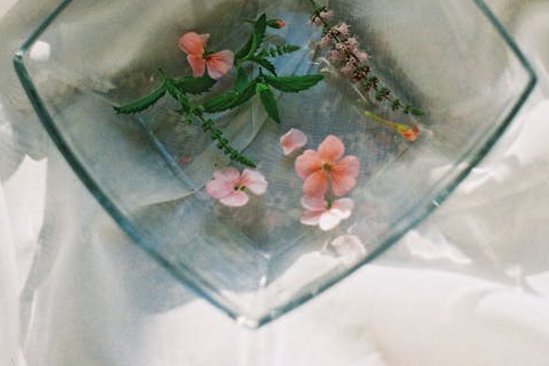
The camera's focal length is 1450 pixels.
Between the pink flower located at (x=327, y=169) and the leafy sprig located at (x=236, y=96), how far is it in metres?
0.056 metres
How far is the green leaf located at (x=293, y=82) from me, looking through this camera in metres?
0.704 metres
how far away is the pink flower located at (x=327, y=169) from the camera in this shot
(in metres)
0.690 metres
